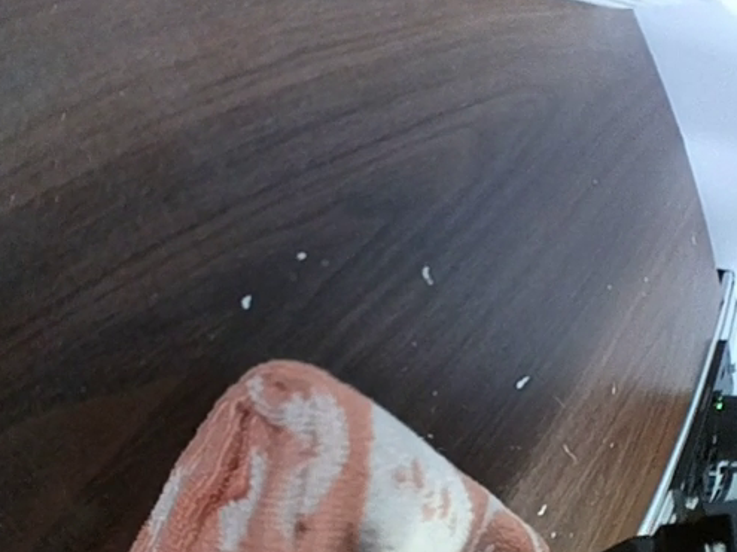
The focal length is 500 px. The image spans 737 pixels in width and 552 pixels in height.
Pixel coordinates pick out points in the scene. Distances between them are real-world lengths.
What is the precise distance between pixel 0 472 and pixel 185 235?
0.239 feet

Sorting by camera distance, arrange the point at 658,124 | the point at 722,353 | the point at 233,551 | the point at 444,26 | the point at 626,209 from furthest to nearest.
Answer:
the point at 722,353 > the point at 658,124 > the point at 626,209 > the point at 444,26 > the point at 233,551

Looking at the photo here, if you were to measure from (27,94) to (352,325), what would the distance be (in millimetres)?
110

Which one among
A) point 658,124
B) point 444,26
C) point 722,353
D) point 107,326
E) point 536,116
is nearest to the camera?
point 107,326

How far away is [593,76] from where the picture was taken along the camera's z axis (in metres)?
0.285

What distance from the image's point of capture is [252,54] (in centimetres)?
13.7

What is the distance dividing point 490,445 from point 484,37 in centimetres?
17.9

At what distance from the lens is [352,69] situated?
16.0 cm

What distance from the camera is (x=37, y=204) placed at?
9.8 cm

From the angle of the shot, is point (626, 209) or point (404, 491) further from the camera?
point (626, 209)

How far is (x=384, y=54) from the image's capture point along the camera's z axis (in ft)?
0.561

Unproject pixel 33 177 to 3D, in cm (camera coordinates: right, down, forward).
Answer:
(-7.7, -2.4, 9.7)

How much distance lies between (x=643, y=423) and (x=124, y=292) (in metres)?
0.310

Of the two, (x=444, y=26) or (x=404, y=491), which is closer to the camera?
(x=404, y=491)

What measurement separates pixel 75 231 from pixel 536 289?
0.179 m

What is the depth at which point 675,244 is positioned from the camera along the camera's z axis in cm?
35.2

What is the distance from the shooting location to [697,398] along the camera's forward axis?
1.217 feet

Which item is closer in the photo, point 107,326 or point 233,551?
point 233,551

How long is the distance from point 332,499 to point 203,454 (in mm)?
28

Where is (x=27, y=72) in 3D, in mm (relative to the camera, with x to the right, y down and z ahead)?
(-83, -52, 97)

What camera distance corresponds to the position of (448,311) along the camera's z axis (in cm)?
17.5

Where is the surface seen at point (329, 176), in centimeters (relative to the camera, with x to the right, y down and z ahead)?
(-1.2, -3.0, 15.0)

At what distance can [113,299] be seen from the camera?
4.22 inches
